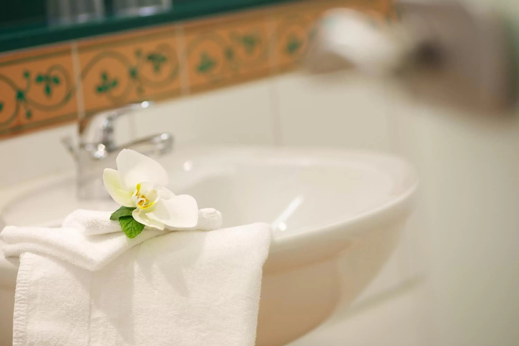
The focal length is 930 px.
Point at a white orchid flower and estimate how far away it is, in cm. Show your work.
Pixel: (148, 192)
Edge pixels: (106, 168), (192, 226)
Span in the image = √((192 - 106)² + (226 - 168)²) = 104 px
True span ≈ 9.6 cm
Distance from the camera = focal length · true span / span in the image = 930 · 9.6 / 104 = 85.8 cm
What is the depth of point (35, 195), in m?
1.07
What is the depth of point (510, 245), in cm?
122.3
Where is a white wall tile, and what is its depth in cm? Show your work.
Pixel: (214, 117)
Edge pixels: (136, 123), (270, 112)
Span in the image = √((270 - 136)² + (123 - 112)²) = 134 px
True span ≈ 18.8 cm
Distance from the camera = focal length · true span / span in the image = 930 · 18.8 / 134 = 130.5 cm
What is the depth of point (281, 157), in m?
1.15
